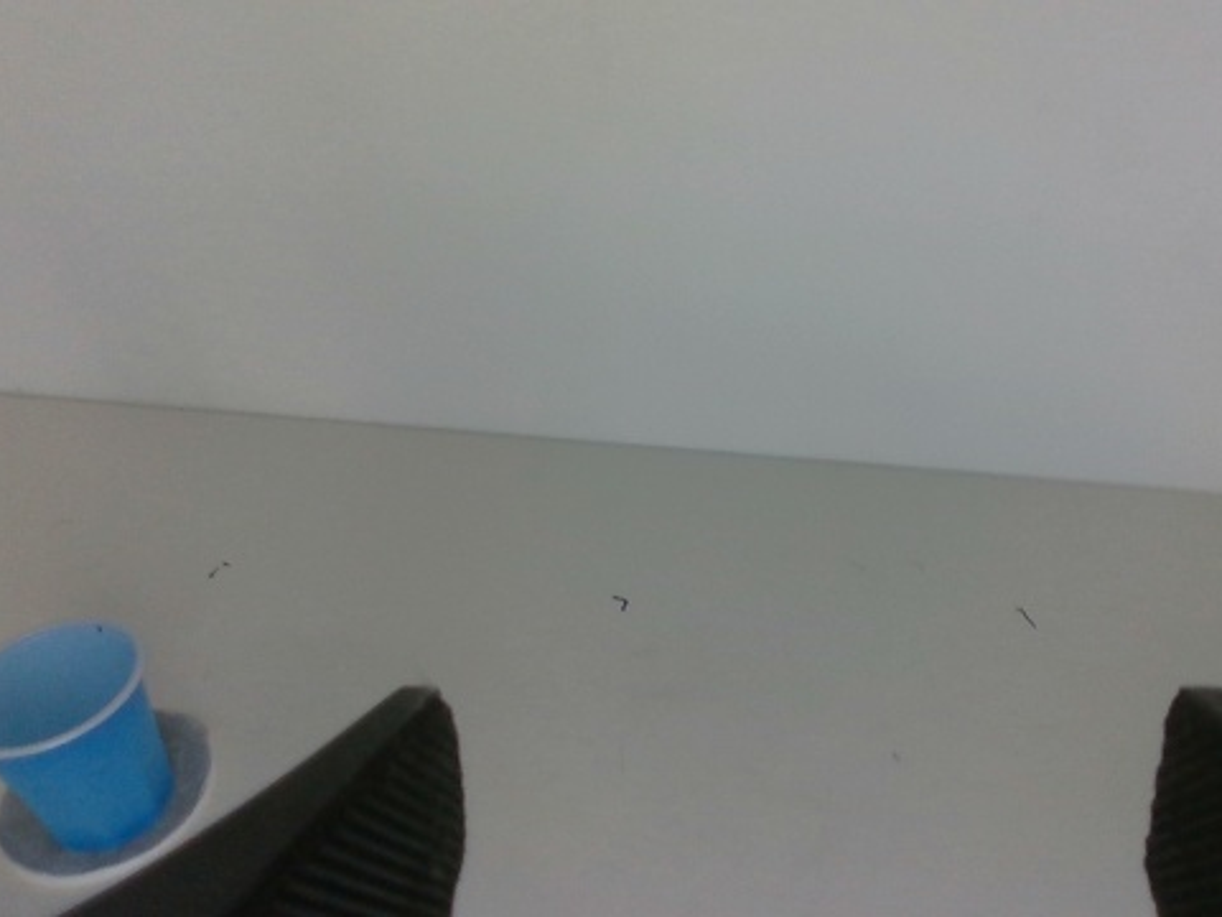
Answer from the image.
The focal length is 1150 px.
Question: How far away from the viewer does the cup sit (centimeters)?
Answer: about 46.4 centimeters

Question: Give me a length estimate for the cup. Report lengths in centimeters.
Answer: about 9.1 centimeters

